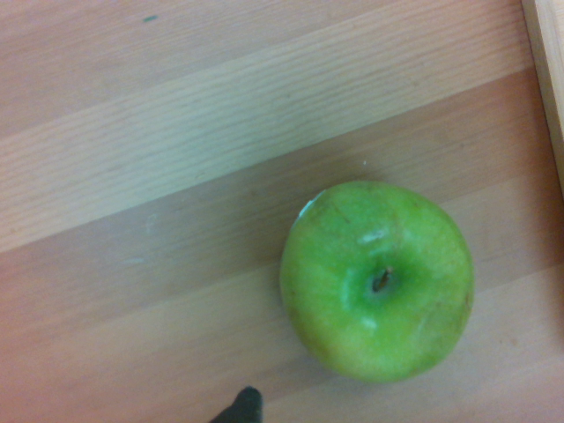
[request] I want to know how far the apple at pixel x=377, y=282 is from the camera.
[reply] Maybe 16.6 centimeters.
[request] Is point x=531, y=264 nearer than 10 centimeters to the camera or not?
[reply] no
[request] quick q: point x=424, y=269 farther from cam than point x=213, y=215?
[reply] no
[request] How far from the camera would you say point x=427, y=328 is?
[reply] Approximately 16.4 centimeters.
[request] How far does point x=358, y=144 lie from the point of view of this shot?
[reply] It's 20.6 centimeters away.
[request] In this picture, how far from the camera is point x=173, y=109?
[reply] Depth: 19.8 centimeters.
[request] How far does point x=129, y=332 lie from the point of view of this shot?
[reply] Looks like 20.5 centimeters.
